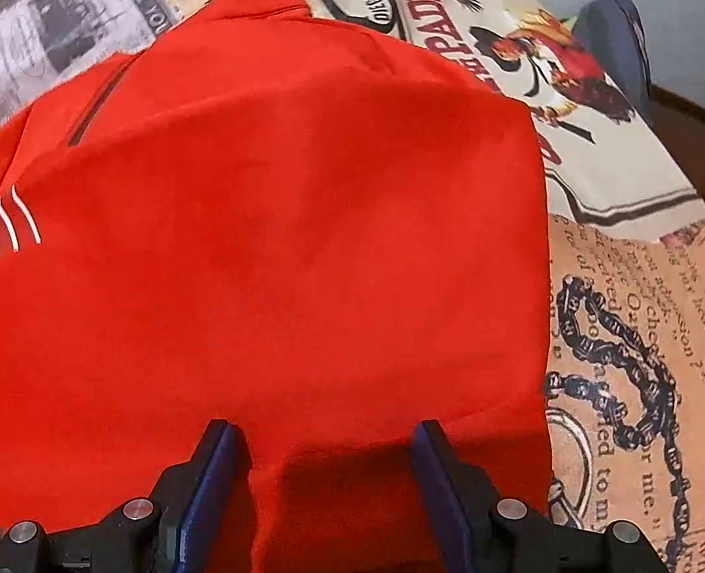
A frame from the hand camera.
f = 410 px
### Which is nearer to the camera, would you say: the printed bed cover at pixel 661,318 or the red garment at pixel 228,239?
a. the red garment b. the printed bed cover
a

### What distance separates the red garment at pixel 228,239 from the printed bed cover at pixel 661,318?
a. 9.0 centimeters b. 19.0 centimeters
b

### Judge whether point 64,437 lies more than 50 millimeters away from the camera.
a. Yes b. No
a

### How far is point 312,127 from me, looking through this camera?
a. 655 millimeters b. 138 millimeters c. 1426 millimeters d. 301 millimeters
b

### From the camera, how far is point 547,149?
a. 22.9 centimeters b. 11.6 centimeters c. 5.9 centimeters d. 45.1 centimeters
a

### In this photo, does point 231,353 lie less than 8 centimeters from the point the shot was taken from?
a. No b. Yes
a

